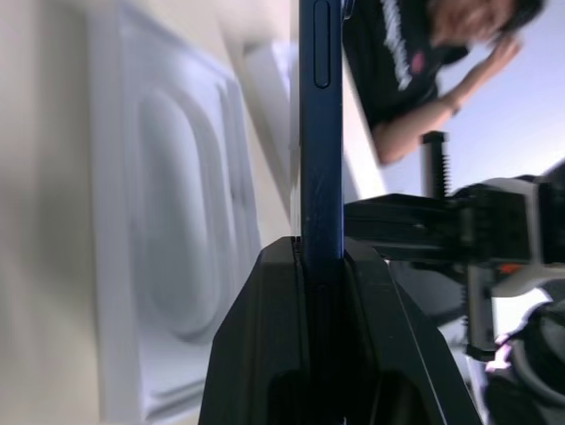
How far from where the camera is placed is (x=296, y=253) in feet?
0.27

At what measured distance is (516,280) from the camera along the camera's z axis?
7.87 inches

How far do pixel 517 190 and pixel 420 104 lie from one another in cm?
84.1

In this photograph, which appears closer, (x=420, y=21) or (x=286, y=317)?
(x=286, y=317)

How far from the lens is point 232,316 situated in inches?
2.69

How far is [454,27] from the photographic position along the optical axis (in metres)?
0.94

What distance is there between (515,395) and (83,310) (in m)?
0.32

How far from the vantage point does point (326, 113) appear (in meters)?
0.08

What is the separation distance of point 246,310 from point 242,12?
27.8cm

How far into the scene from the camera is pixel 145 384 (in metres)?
0.13

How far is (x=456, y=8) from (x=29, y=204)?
1069 millimetres

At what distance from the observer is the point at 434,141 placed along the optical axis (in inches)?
8.99

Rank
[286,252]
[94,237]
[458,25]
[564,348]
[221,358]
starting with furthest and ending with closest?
[458,25] > [564,348] > [94,237] > [286,252] > [221,358]

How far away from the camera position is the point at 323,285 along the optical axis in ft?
0.24

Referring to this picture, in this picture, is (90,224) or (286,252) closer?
(286,252)

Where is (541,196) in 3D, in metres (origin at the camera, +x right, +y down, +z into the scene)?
(0.125, -0.008, 0.189)

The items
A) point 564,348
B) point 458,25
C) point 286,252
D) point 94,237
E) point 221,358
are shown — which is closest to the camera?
point 221,358

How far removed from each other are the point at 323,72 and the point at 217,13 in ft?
0.70

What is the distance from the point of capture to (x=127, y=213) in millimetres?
139

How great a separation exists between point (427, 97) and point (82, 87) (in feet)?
3.14

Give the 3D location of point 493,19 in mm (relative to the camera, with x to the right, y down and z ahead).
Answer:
(500, -458, 932)

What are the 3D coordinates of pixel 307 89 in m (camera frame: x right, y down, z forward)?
(0.005, -0.025, 0.080)

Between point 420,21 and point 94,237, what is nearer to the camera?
point 94,237
